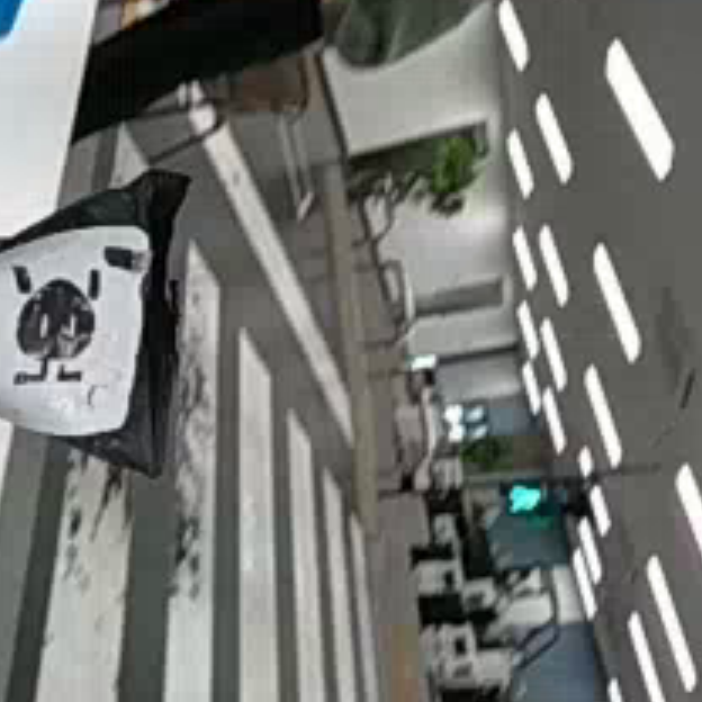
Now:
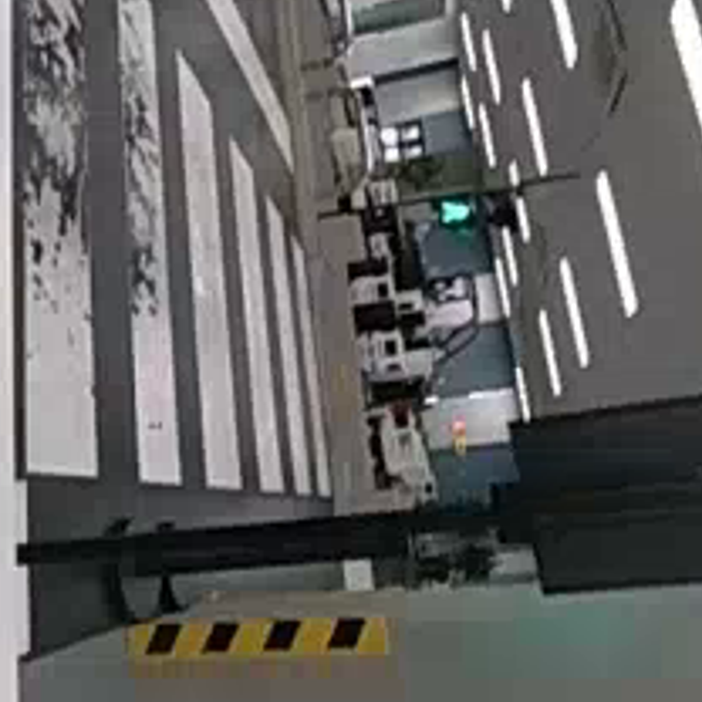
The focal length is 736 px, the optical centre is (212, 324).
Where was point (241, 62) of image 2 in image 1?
[303, 340]
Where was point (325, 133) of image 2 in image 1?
[387, 411]
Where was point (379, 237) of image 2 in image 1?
[445, 520]
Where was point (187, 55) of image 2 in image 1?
[251, 333]
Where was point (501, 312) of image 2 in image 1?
[584, 611]
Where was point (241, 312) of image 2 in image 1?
[292, 596]
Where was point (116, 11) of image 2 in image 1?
[184, 294]
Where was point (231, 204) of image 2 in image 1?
[286, 477]
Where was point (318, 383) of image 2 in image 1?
[378, 683]
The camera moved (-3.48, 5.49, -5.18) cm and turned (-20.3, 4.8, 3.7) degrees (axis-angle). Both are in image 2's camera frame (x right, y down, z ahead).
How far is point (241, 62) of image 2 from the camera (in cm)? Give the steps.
Same point in image 1: (303, 340)
Lens distortion: small
Corrected for the turn = (303, 340) rotated by (20.3, -4.8, -3.7) degrees = (236, 66)
Shift in x = 236 - 241 = -5 px, too small to triangulate
Estimated depth: about 545.2 cm
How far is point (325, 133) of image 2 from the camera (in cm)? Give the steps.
Same point in image 1: (387, 411)
Lens distortion: small
Corrected for the turn = (387, 411) rotated by (20.3, -4.8, -3.7) degrees = (322, 138)
Shift in y = 138 - 133 = 5 px, too small to triangulate
Estimated depth: about 768.6 cm
